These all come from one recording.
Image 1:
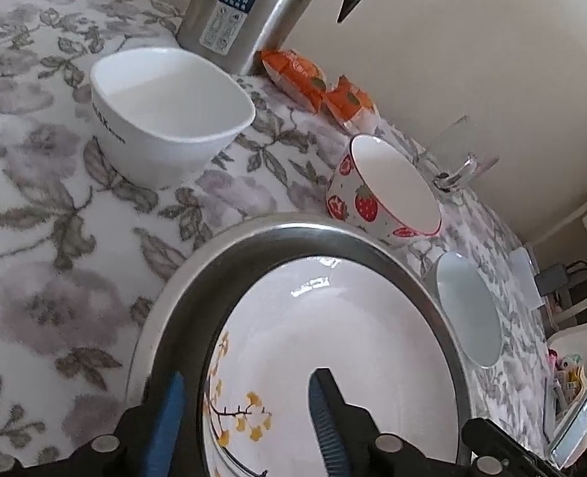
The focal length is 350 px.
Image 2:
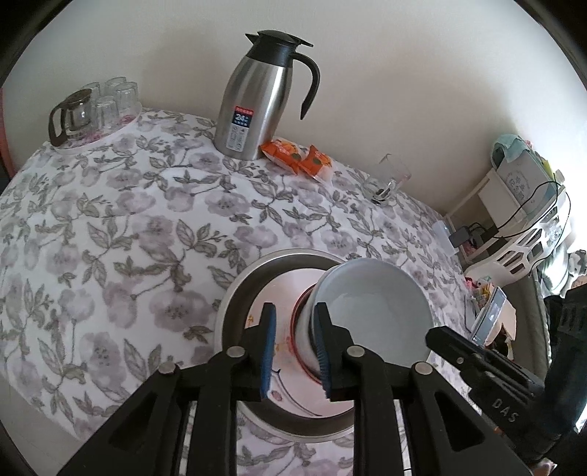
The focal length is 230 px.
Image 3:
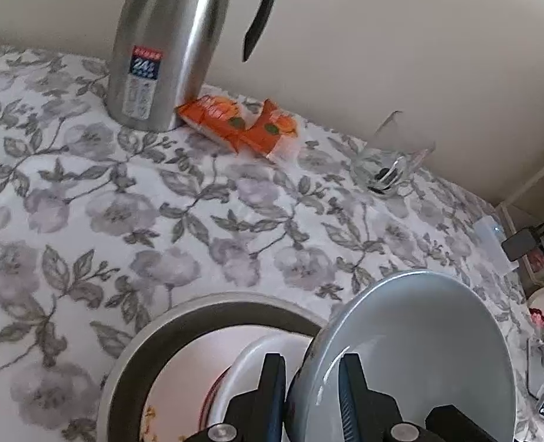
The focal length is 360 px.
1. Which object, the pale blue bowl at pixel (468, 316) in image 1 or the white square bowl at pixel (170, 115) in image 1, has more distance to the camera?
the pale blue bowl
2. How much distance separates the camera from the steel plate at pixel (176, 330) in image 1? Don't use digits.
thirteen centimetres
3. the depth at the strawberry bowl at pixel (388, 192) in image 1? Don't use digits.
thirty-six centimetres
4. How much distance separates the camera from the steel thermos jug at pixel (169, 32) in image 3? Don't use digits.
thirty-four centimetres
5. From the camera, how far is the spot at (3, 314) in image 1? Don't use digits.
fourteen centimetres
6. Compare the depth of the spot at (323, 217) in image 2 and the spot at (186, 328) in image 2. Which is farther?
the spot at (323, 217) in image 2
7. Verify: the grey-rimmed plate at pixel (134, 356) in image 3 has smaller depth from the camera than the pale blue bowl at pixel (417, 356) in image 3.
nope
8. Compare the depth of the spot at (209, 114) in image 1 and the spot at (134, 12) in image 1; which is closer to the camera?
the spot at (209, 114) in image 1
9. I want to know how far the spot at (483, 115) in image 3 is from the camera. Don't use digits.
fifty-nine centimetres
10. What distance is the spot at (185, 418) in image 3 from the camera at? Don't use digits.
twenty-three centimetres
